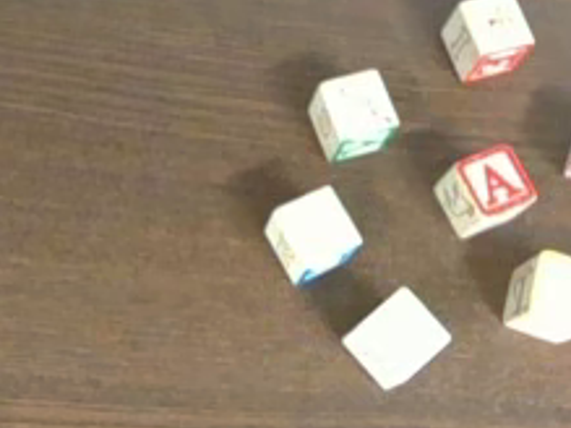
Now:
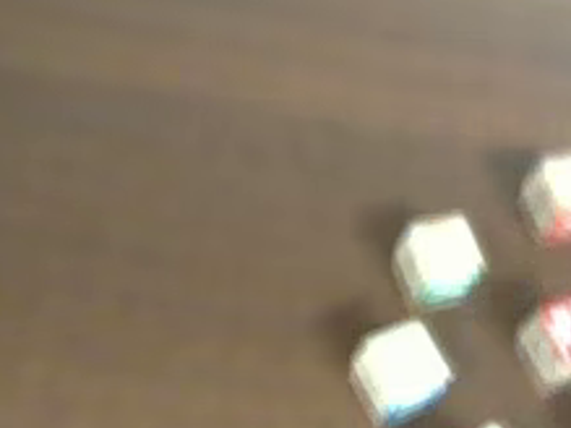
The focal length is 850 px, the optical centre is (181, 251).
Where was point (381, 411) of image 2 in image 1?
[294, 277]
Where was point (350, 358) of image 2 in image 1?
[262, 225]
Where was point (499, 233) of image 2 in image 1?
[415, 80]
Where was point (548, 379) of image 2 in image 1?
[463, 235]
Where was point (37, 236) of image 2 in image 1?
out of view
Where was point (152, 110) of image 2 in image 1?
out of view
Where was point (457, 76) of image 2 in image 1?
out of view
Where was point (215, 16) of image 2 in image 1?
out of view
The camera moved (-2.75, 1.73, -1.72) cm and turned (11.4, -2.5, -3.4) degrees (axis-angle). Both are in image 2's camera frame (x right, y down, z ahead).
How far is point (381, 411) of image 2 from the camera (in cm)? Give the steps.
In image 1: (294, 277)
Lens distortion: small
Without the rotation = (294, 277) rotated by (-11.4, 2.5, 3.4) degrees = (329, 458)
Disparity in x = 329 - 381 = -52 px
Pixels from centre = 329 - 181 = 148 px
Depth = (focal length * move right - pixels from centre * move ahead) / disparity = (850 * (-2.75) - 148 * (-1.72)) / (-52) = (-2337.5 - (-254.56)) / (-52) = -2082.94 / (-52) = 40.1 cm
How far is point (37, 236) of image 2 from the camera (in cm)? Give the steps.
In image 1: out of view, so can't triangulate
Depth by eye ~ 44.3 cm
